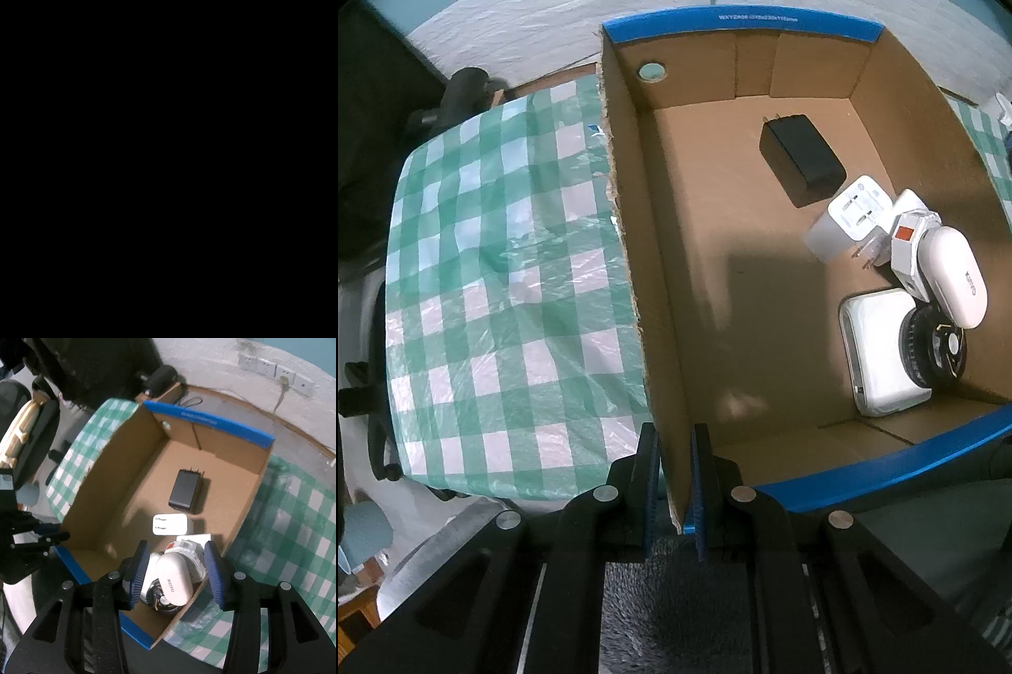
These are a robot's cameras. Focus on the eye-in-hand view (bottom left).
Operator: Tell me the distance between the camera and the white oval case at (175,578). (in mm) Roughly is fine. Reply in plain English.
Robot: Around 171 millimetres.
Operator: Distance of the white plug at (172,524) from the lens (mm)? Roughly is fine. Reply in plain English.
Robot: About 221 millimetres from the camera.
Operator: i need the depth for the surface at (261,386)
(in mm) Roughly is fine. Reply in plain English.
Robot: About 487 millimetres.
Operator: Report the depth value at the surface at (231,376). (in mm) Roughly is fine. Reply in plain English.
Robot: It's roughly 551 millimetres from the lens.
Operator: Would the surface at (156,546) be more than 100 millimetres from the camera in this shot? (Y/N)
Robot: Y.
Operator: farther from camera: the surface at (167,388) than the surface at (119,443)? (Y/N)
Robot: Y.
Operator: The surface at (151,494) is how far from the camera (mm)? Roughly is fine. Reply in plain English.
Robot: The surface at (151,494) sits about 308 millimetres away.
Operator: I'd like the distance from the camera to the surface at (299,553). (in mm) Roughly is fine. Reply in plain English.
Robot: Maybe 197 millimetres.
